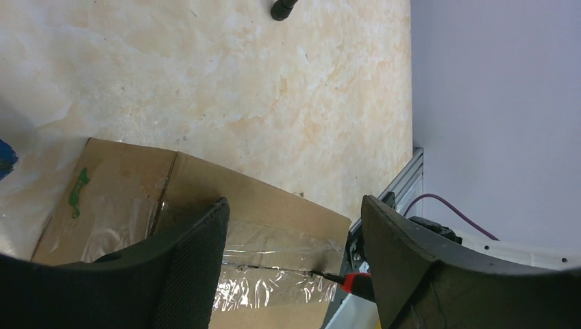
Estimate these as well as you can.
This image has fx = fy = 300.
the depth at the box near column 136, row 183? I need it in millimeters.
Answer:
140 mm
quick check: the red-and-black utility knife near column 355, row 284 left or right of the tool tip
Answer:
right
L/R offset to the box from the tips? I need it in millimeters.
Answer:
left 76 mm
